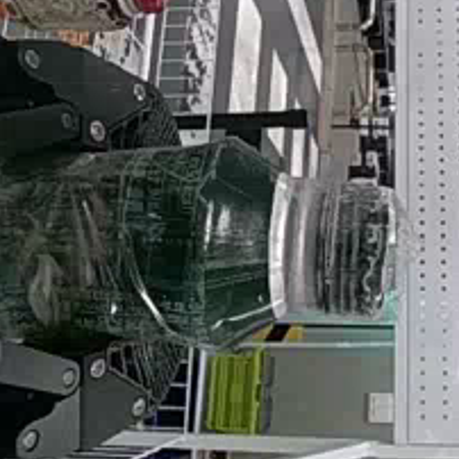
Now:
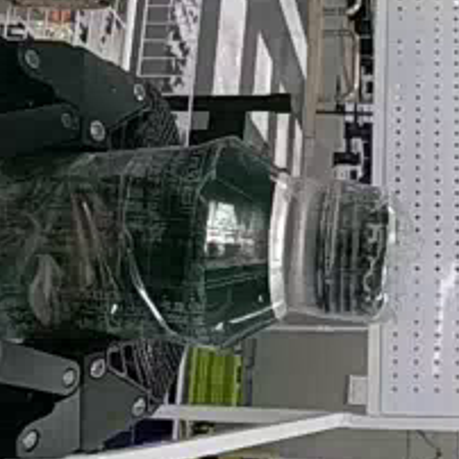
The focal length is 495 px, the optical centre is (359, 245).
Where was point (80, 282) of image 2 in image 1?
moved
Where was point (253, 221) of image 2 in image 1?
moved
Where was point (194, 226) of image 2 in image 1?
moved
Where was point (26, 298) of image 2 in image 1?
moved
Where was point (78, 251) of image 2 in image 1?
moved
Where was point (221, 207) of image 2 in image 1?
moved
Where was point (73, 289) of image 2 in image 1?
moved
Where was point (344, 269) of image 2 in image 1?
moved
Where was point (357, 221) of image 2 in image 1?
moved
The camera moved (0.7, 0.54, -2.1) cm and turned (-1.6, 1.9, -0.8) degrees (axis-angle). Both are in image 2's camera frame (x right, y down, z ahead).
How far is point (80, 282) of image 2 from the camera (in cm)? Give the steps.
In image 1: it moved, so can't triangulate
Depth ≈ 11.6 cm
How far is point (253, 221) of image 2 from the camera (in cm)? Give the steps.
In image 1: it moved, so can't triangulate
Depth ≈ 11.6 cm
